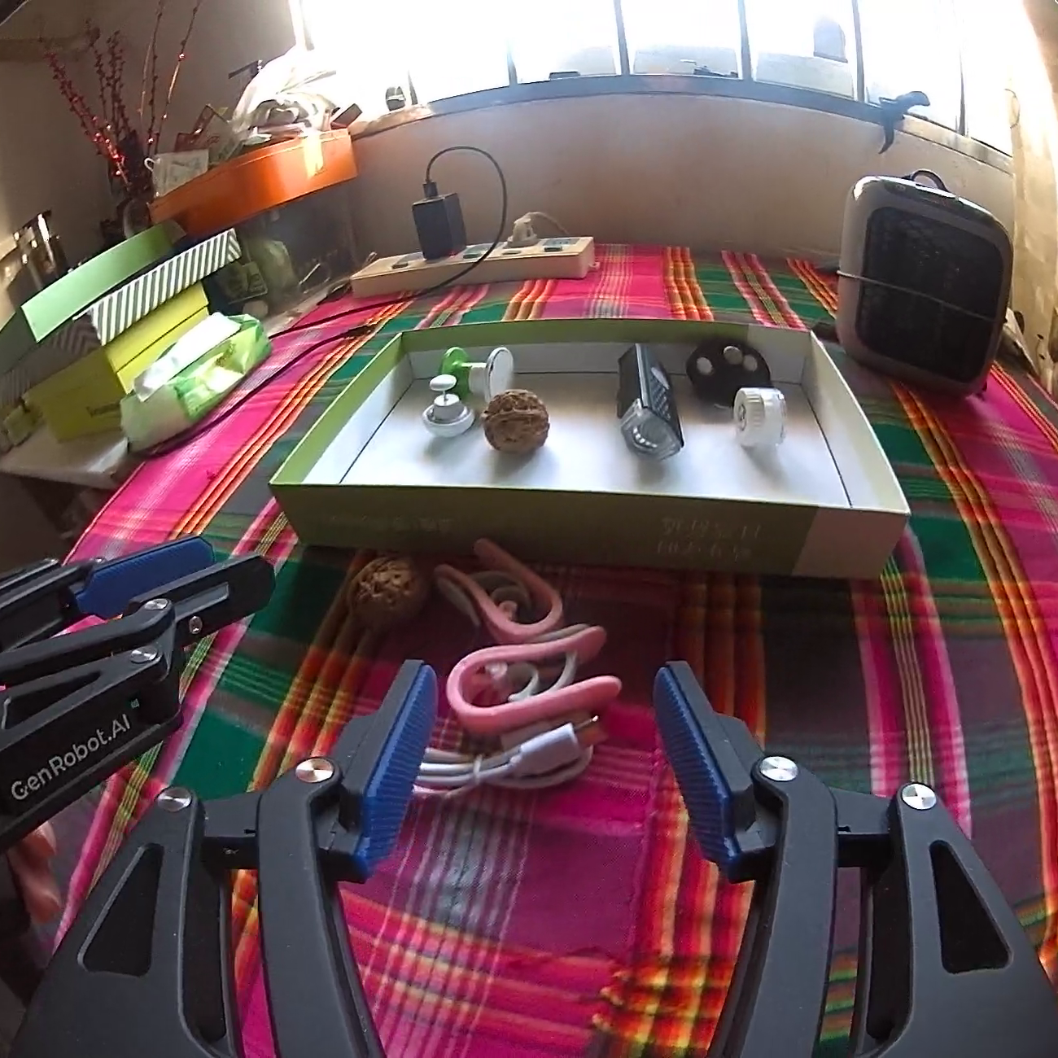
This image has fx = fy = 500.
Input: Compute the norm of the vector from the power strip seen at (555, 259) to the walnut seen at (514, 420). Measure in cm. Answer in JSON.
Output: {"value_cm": 28.6}
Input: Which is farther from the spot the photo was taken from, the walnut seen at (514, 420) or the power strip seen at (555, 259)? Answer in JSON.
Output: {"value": "power strip"}
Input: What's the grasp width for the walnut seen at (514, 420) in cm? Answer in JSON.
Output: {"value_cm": 2.9}
